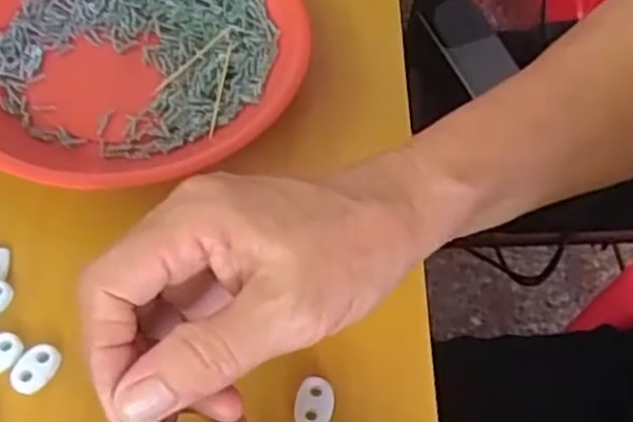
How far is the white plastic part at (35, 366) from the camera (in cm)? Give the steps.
Opposite edges: (55, 347), (14, 390)
Physical span: about 2.5 cm
Span in the image = sqrt((55 - 14)^2 + (390 - 347)^2) = 59 px
Focal length: about 750 px
Distance from the camera = focal length * physical span / span in the image = 750 * 2.5 / 59 = 31.8 cm
